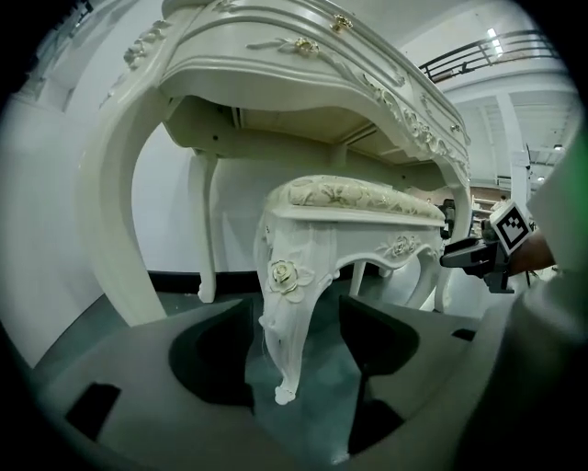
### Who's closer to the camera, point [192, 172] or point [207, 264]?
Point [192, 172]

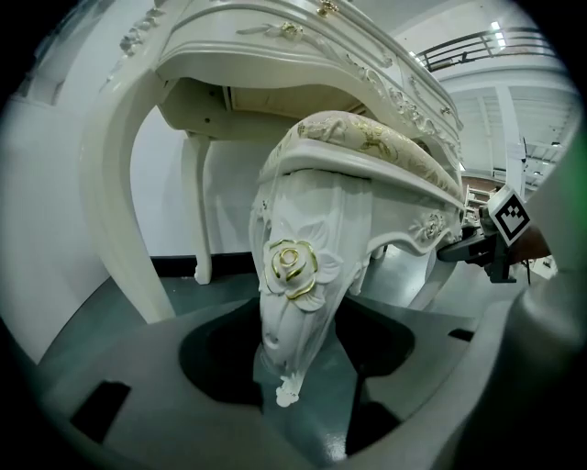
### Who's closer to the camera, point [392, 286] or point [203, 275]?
Point [203, 275]

